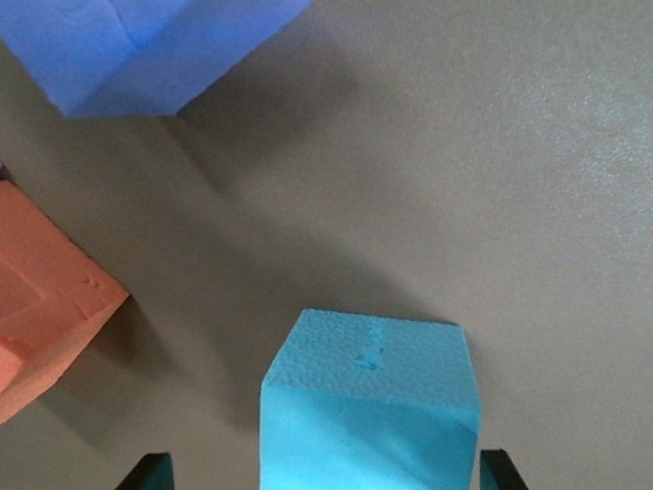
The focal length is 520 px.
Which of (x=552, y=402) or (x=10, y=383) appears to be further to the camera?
(x=552, y=402)

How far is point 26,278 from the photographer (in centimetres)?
17.3

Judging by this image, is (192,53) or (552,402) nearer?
(192,53)

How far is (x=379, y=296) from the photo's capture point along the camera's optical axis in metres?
0.186

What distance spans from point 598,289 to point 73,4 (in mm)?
172

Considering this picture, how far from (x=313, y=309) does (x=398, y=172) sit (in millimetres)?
58

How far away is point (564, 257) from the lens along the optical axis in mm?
172

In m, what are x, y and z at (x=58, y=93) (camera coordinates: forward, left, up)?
(0.126, 0.062, 0.035)

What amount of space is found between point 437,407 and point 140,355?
0.426 feet

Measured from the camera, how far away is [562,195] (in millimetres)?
167

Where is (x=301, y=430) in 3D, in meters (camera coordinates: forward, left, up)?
(0.135, 0.006, -0.049)

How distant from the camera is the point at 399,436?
0.131m

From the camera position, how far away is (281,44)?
0.561 feet

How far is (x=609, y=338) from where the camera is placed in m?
0.175

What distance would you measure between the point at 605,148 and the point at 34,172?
200 mm

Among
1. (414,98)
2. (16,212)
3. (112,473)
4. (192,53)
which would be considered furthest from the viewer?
(112,473)

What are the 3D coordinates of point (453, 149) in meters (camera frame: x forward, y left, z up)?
(0.170, -0.042, 0.031)

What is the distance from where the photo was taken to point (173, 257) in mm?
196

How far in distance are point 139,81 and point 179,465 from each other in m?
0.158

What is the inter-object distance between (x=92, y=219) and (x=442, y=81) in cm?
13.5

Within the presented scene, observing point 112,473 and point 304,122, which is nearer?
point 304,122

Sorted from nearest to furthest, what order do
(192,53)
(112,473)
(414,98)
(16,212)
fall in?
1. (192,53)
2. (414,98)
3. (16,212)
4. (112,473)

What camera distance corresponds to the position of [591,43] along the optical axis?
0.156 m
